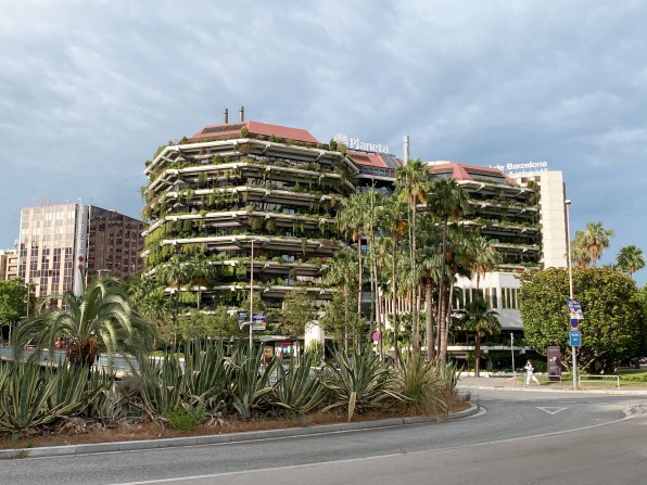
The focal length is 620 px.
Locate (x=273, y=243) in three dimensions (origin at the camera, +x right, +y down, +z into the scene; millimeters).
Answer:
(-6482, 163, 79098)

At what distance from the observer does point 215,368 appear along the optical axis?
1379 centimetres

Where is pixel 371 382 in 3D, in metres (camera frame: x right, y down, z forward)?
(1.23, 3.57, 15.56)

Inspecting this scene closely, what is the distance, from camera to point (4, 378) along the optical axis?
1208cm

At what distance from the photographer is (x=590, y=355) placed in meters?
53.9

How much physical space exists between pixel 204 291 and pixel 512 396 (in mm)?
53227

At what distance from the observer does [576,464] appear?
9.13 meters

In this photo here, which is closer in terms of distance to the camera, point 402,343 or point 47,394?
point 47,394

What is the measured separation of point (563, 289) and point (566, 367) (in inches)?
323

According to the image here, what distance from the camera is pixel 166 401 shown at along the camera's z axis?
13.0m

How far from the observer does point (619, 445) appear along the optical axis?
11.3 m

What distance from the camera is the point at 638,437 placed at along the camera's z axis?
12.4m

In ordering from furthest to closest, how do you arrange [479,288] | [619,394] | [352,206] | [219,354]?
[479,288] → [352,206] → [619,394] → [219,354]

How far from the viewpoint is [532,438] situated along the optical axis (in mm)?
12511

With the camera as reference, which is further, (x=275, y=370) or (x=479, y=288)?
(x=479, y=288)

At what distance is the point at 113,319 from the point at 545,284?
4781 cm

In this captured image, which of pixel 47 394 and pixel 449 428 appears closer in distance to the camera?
pixel 47 394

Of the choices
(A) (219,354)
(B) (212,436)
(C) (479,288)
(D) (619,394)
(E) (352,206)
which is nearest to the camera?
(B) (212,436)

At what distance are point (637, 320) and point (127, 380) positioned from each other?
171 feet

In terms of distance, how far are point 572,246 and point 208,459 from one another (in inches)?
2937

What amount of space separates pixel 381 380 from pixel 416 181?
84.0ft

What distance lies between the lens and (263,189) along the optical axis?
7898cm

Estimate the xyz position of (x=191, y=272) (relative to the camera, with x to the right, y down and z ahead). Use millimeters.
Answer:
(-15347, 3552, 71492)
